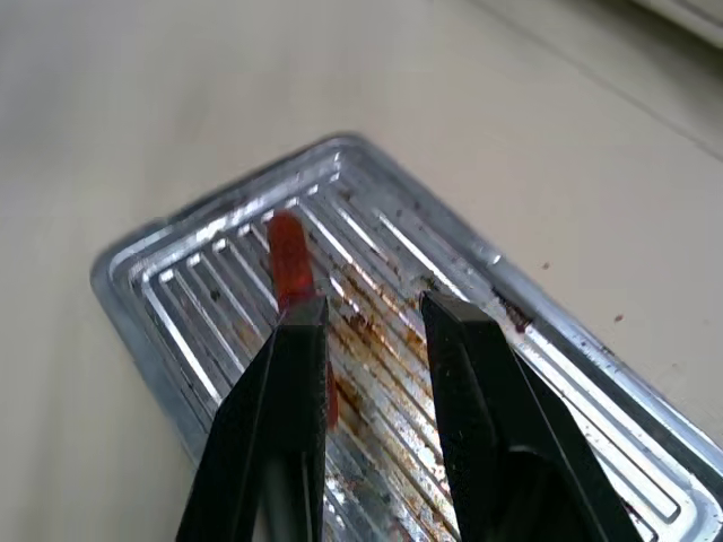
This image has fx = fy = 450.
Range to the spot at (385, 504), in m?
The camera is 0.149 m from the spot at (385, 504).
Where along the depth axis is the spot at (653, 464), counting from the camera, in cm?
I'd say 15.5 cm.
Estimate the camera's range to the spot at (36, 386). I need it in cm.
Its depth is about 16.9 cm.
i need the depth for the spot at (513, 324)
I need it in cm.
About 17.7 cm.
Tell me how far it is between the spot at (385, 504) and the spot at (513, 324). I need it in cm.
Approximately 8.3 cm.
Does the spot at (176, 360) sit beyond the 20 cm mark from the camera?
No.
